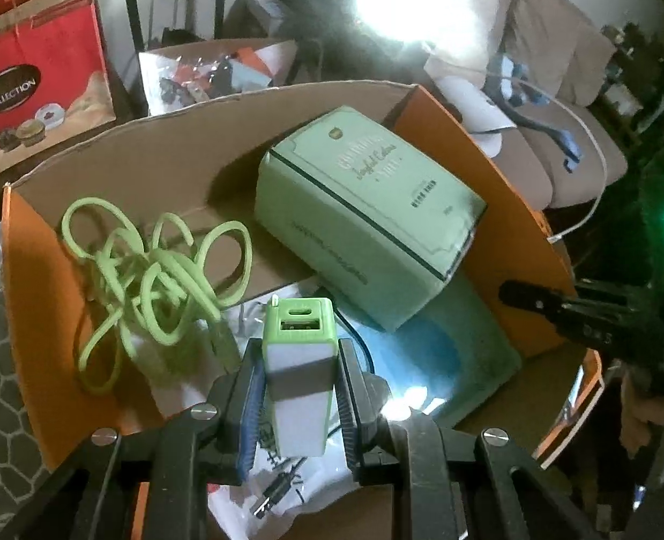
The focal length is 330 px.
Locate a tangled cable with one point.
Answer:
(151,285)

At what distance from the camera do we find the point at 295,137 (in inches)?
7.43

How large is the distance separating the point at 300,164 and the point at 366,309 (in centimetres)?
9.9

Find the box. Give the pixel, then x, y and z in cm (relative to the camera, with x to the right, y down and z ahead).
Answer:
(489, 172), at (11.9, -7.1, 22.0)

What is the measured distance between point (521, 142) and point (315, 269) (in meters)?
0.930

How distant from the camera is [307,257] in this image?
8.67 inches

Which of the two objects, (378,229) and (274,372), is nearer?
(274,372)

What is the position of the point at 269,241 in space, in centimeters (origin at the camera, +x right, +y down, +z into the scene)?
(-4.6, -2.1, 24.0)

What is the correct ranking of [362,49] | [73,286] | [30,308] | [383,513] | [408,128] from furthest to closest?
[362,49] → [408,128] → [73,286] → [383,513] → [30,308]

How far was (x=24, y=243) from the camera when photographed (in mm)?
114

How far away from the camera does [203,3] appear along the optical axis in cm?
68.1

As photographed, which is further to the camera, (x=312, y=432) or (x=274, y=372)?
(x=312, y=432)

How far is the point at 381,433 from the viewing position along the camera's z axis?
0.075 metres

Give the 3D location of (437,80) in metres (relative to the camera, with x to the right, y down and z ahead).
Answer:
(0.273, -0.463, 0.697)

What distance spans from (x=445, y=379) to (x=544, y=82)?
144.0cm

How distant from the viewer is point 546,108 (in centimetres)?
101.1

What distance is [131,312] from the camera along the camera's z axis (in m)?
0.133

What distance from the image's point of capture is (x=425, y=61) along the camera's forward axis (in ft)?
1.451

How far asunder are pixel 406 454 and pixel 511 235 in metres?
0.208
